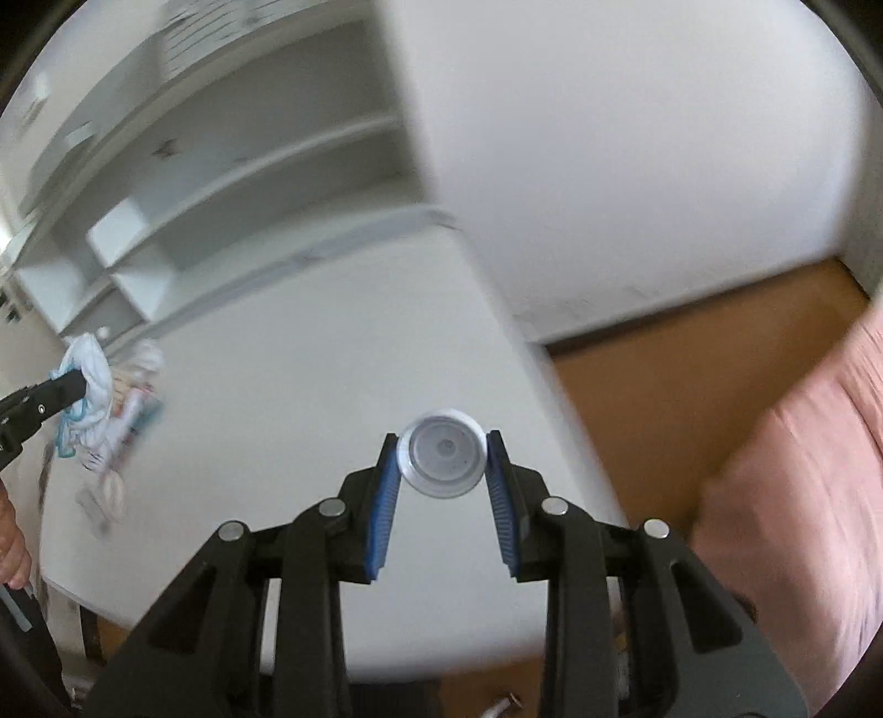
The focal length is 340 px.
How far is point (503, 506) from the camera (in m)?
0.09
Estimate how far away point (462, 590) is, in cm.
14.4
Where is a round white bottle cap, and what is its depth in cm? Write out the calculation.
Position in the image: (442, 449)
Edge pixels: (397, 453), (486, 453)
Size in the image = 486 − 397 = 89 px
Physical size ≈ 3.0 cm
Distance = focal length × physical size / size in the image = 340 × 3.0 / 89 = 11.5 cm
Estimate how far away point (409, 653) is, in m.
0.12
